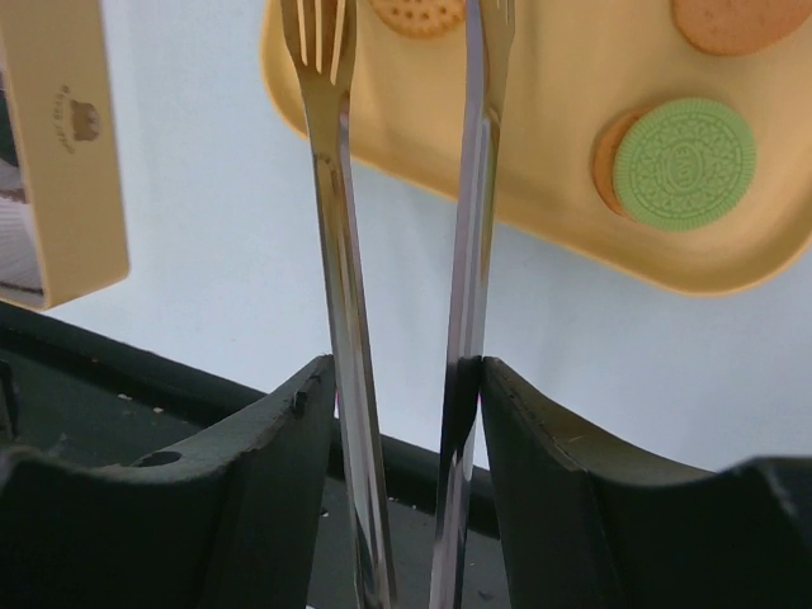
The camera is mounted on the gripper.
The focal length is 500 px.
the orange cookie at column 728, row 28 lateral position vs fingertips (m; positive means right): 0.102
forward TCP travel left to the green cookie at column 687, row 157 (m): 0.062
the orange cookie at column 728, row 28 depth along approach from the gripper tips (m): 0.086
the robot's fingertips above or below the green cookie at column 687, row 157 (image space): below
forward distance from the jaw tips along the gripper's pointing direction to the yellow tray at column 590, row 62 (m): 0.099
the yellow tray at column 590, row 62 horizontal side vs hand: right
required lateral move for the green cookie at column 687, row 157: right
